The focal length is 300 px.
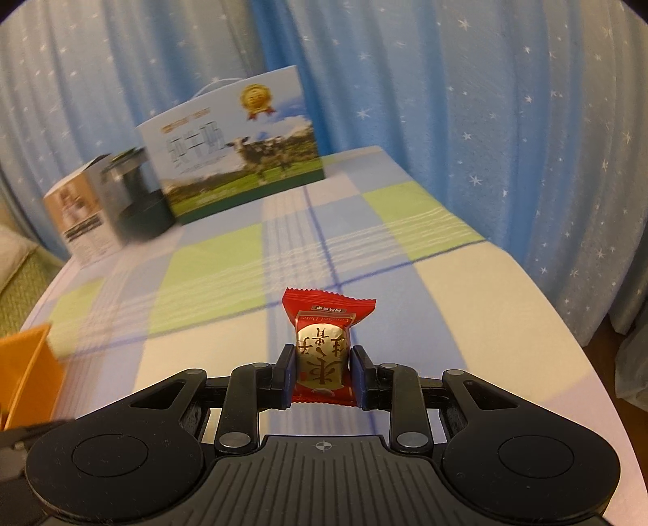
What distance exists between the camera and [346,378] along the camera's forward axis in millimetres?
132

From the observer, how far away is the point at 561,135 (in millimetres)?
531

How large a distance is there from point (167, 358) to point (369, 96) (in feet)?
1.997

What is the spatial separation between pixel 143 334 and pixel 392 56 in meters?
0.649

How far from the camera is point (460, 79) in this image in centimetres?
48.7

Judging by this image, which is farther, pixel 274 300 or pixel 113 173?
pixel 113 173

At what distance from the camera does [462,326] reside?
0.727 ft

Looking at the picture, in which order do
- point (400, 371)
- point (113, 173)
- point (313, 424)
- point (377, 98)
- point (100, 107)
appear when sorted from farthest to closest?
point (100, 107) → point (377, 98) → point (113, 173) → point (313, 424) → point (400, 371)

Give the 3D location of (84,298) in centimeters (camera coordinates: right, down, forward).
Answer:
(-40.5, 3.1, 40.1)

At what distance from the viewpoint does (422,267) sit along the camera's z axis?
11.08 inches

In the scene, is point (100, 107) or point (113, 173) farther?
point (100, 107)

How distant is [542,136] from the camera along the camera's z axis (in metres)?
0.551

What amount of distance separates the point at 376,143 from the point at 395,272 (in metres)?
0.456

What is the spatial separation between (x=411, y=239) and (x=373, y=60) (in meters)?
0.450

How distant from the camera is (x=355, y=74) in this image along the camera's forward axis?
52.9cm

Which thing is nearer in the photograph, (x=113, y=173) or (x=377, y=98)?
(x=113, y=173)

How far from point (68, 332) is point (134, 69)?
0.667m

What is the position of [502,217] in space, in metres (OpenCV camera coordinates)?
(0.456, -0.160, 0.662)

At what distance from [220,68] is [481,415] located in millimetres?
668

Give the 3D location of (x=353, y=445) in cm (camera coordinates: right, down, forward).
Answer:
(0.6, 3.4, 5.6)

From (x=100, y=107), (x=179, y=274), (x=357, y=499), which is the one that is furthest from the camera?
(x=100, y=107)

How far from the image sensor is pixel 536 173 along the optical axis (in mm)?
622

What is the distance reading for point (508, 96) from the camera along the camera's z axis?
18.60 inches
